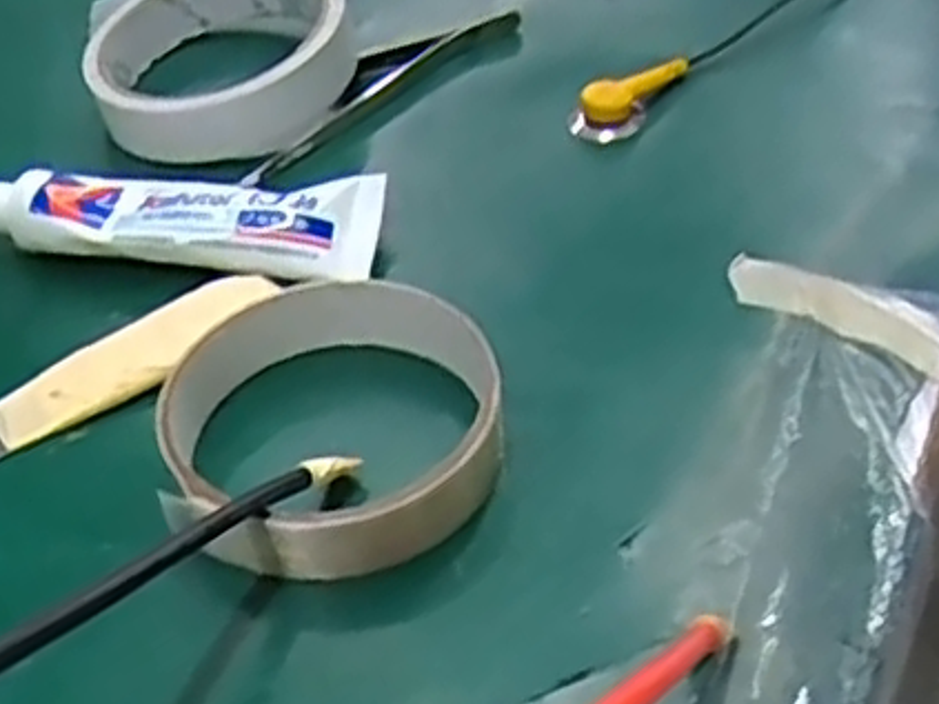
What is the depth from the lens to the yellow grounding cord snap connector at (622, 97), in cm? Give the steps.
Edge pixels: (577, 102), (688, 71)
Actual size across the view: about 3.7 cm
Apparent size = sqrt((688 - 577)^2 + (102 - 71)^2) = 115 px
Focal length: about 1290 px
Distance from the camera = focal length * actual size / apparent size = 1290 * 3.7 / 115 = 41.5 cm
